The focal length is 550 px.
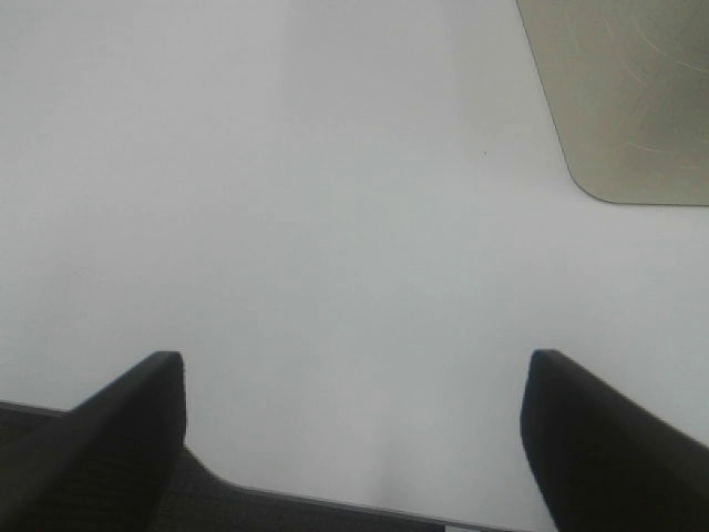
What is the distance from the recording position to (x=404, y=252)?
37.5 cm

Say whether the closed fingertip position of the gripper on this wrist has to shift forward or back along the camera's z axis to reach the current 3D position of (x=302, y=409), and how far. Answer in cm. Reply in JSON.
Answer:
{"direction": "forward", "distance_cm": 19.5}

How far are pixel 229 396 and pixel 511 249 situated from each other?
207mm

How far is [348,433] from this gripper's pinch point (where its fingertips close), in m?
0.203

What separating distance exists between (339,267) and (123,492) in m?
0.278

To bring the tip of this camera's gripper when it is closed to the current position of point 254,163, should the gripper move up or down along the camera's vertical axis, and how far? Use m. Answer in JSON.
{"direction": "up", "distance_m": 0.093}

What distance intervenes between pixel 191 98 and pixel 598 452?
417mm

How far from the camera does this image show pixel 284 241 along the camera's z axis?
37.5 cm

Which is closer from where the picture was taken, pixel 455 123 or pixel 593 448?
pixel 593 448

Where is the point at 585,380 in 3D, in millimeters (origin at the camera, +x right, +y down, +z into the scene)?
(42, 24, 102)

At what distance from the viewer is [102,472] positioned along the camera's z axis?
0.273 feet

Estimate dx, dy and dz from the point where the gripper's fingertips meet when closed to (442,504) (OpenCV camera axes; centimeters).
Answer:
(4.6, 10.4, 17.2)

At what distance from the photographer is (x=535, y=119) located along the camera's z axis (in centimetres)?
45.1

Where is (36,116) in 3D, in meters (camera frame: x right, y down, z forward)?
(-0.239, -0.098, 0.421)

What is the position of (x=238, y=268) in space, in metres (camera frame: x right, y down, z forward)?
(-0.076, 0.014, 0.362)

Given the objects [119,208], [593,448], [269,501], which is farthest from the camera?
[119,208]

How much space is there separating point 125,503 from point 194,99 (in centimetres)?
39.3

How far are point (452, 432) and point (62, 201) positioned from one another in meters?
0.297

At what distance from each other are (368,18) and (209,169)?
0.216 metres

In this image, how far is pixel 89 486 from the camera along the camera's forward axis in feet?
0.260

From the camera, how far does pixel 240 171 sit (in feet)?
1.329

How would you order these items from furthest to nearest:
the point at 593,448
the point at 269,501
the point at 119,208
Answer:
the point at 119,208 > the point at 269,501 > the point at 593,448

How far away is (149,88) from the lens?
443 mm

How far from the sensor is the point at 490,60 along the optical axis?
0.486 meters

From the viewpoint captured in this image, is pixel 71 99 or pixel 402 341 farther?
pixel 71 99

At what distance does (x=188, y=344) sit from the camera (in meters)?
0.333

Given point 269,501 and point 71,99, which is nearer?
point 269,501
